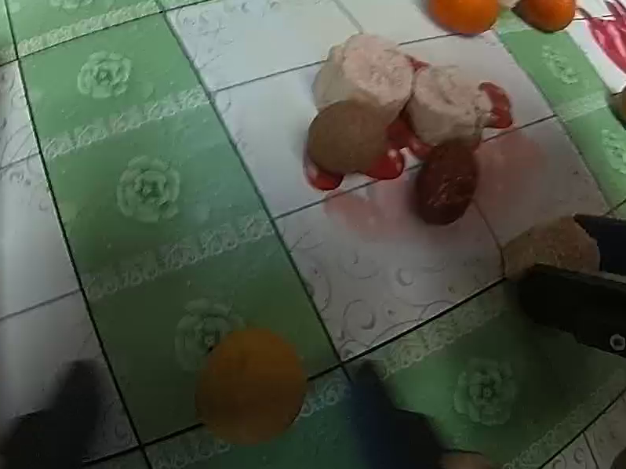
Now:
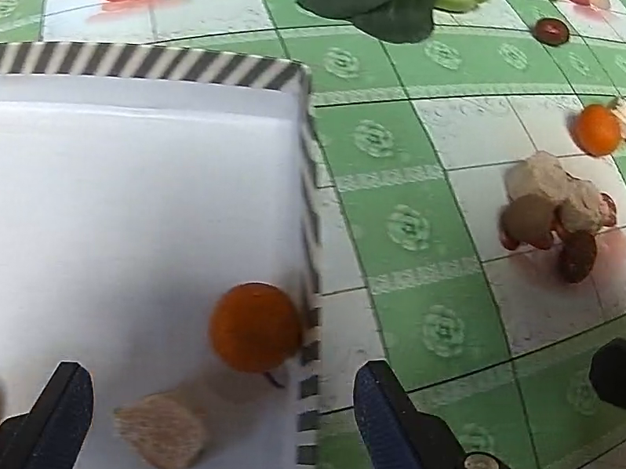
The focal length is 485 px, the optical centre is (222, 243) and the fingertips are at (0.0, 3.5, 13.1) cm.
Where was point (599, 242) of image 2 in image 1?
[486, 154]
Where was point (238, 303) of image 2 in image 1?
out of view
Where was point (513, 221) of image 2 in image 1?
[319, 145]
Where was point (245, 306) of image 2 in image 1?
out of view
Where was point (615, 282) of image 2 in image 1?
[522, 209]
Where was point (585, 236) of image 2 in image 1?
[456, 148]
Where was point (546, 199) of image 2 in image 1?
[372, 102]
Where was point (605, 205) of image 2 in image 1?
[487, 98]
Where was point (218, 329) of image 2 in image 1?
out of view
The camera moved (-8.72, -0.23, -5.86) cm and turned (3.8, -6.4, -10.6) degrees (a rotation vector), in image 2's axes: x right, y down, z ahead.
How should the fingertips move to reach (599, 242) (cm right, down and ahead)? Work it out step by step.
Same point in image 1: (486, 154)
Lens distortion: too large to triangulate
Estimated depth ≈ 20.2 cm
Right of the camera ≈ 20.3 cm
Down from the camera ≈ 0.0 cm
Offset = (right, down, depth) - fingertips = (20.3, 0.0, 20.2) - (0.0, 3.5, 13.1) = (20.3, -3.5, 7.1) cm
Is that point where the fingertips would close? no
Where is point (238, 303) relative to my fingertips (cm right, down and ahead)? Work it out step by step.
Same point in image 1: out of view, so can't triangulate
Estimated depth ≈ 16.1 cm
Right of the camera = (x - centre x) · depth / focal length = (238 - 222) · 16.1 / 485 = 0.5 cm
Down from the camera = (y - centre y) · depth / focal length = (303 - 243) · 16.1 / 485 = 2.0 cm
Offset = (right, down, depth) - fingertips = (0.5, 2.0, 16.1) - (0.0, 3.5, 13.1) = (0.5, -1.5, 3.0) cm
Is that point where the fingertips would close? no
